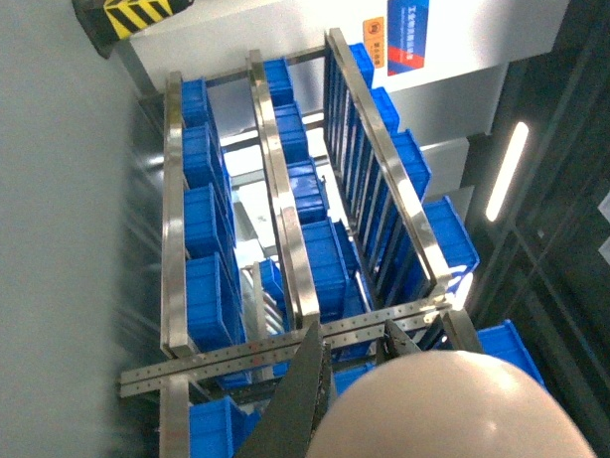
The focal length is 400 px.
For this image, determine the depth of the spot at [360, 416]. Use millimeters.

67 millimeters

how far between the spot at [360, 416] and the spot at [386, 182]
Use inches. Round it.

75 inches

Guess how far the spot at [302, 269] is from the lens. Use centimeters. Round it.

171 centimeters

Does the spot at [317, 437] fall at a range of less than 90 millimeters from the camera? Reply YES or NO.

YES

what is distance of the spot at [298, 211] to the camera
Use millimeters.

1930 millimeters

